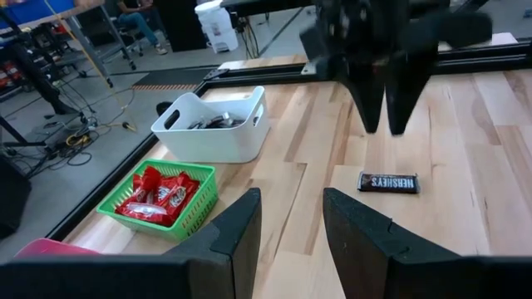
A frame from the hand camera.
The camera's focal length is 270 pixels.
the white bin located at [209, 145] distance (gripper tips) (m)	0.37
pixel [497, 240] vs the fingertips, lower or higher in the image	lower
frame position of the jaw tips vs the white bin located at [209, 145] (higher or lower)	lower
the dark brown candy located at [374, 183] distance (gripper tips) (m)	0.29
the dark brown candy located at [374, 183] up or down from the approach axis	down
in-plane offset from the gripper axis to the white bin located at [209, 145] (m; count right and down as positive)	[-0.11, 0.09]
